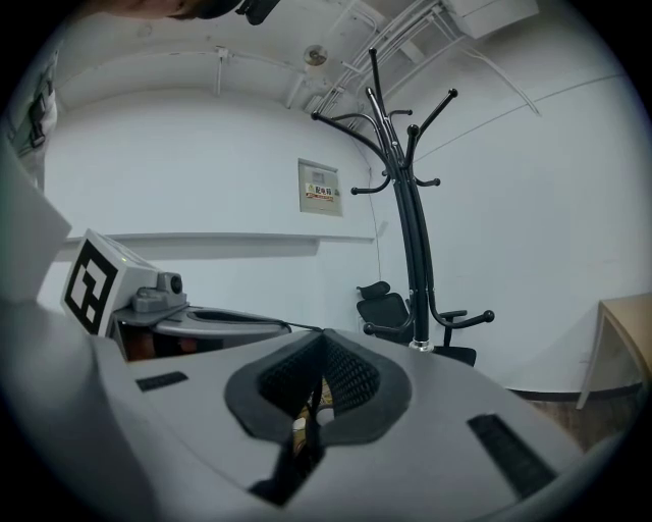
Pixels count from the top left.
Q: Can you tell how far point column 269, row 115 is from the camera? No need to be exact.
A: 1.20 meters
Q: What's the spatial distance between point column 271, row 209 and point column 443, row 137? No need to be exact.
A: 1.61 meters
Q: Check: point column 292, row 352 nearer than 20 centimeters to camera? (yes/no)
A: yes
